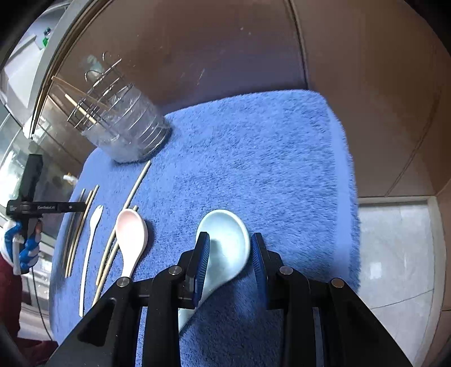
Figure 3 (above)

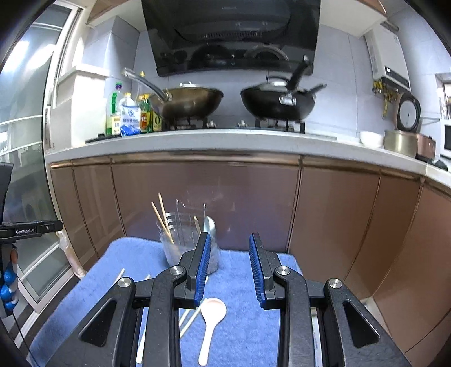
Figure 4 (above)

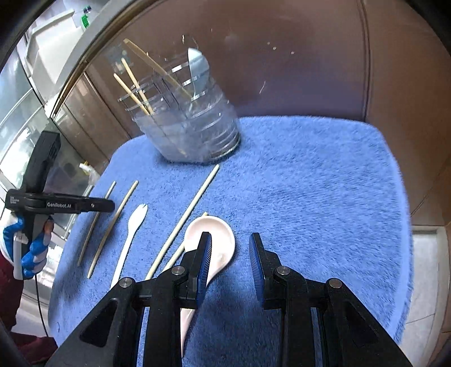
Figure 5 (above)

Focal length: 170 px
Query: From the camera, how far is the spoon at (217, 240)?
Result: 15.4cm
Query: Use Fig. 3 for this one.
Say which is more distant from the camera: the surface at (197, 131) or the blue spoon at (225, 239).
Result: The surface at (197, 131)
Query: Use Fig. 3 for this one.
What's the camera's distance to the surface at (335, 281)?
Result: 6.4cm
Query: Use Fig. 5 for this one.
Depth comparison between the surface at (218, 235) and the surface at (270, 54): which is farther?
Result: The surface at (270, 54)
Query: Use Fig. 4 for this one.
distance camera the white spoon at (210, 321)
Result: 27.1cm
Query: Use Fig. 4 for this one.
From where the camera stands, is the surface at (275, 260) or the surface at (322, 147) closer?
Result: The surface at (275, 260)
